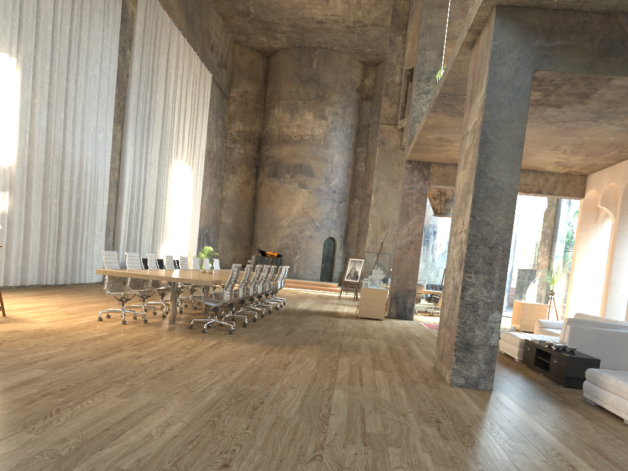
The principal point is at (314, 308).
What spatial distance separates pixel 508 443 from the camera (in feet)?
12.5

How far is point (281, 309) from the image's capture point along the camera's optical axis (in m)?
12.8

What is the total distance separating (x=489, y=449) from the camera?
3625mm

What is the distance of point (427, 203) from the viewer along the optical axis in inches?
1032

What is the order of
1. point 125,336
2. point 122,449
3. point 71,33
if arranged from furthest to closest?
point 71,33 > point 125,336 > point 122,449

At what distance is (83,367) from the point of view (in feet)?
15.9

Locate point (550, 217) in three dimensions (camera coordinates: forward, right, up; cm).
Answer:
(1698, 745, 287)

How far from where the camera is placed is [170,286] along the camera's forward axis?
1044 centimetres

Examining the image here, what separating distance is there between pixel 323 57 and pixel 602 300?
63.4ft

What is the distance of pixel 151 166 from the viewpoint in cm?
1735

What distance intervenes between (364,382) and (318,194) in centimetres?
2224

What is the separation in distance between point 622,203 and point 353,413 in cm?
943

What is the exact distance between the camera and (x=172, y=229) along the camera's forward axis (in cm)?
1981

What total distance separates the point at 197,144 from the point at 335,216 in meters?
8.18

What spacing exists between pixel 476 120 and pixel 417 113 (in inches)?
304

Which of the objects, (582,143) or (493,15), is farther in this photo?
(582,143)

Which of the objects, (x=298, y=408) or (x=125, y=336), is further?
(x=125, y=336)

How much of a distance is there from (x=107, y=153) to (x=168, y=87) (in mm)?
5030

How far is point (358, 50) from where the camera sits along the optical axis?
25.9m

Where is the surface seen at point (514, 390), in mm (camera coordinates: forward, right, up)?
(5731, 2129, -878)

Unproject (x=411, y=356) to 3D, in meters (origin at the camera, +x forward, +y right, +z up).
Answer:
(7.47, 1.35, -0.66)

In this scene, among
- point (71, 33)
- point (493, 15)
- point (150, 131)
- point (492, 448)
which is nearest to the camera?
point (492, 448)

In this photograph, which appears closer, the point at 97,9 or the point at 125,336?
the point at 125,336
